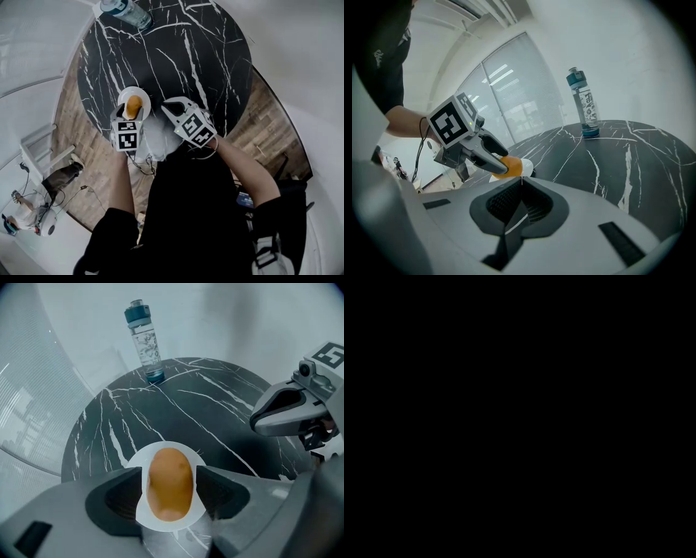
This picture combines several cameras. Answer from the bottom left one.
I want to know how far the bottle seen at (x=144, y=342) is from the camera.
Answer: 21.5 centimeters.
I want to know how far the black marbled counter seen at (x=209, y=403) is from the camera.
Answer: 22.8 centimeters.
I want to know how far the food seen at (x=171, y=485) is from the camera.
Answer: 8.0 centimeters.
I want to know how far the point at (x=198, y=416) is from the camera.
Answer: 21.0 centimeters.
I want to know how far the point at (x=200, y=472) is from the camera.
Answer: 8.1 centimeters.
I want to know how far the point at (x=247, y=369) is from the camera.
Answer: 31.5 centimeters.
